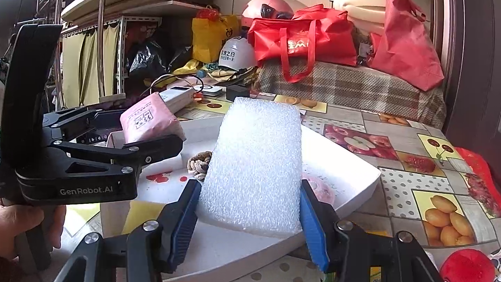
Q: What distance is the white foam block at <251, 185> from the camera at, in cm? Format: JSON
A: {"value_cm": 11.1}
Q: Checking: how far is the red bag at <319, 31> from the white foam block at <251, 185>, in cm? Format: JSON
A: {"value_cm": 69.1}
Q: How wide is the white foam block at <251, 185>, so I know how far to open the claw, in cm? Format: JSON
A: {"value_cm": 5.1}
